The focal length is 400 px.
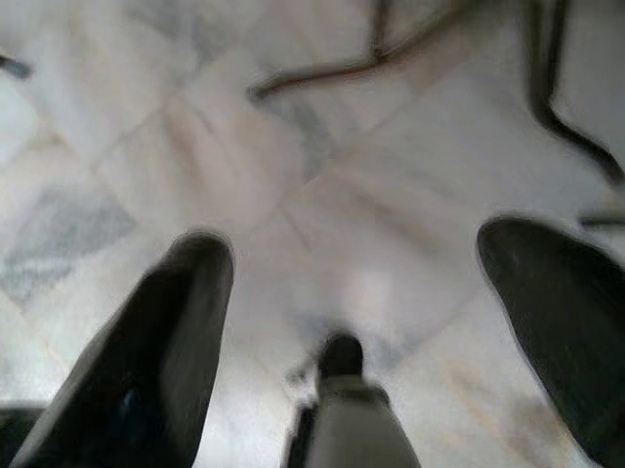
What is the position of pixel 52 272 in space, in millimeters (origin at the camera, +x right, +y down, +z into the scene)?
(-441, 70, 673)

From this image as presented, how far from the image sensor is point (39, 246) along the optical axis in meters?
0.68

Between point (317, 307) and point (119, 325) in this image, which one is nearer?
point (119, 325)

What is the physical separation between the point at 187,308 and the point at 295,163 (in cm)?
61.0

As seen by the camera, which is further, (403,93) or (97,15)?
(97,15)

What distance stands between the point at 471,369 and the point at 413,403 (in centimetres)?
10.1

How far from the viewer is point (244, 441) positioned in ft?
2.01

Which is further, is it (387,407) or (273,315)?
(273,315)

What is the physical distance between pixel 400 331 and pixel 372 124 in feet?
1.11

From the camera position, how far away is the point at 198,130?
26.98 inches

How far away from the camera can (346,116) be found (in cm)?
66.7

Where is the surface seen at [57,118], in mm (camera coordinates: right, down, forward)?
(-459, -202, 713)

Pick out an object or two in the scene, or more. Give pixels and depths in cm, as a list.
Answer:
- floor (323, 195): 65.1 cm

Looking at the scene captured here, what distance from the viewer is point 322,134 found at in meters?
0.67

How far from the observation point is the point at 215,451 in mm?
616

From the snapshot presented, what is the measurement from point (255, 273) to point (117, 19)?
556 millimetres

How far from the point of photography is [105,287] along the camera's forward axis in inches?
26.08

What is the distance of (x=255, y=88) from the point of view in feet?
2.24
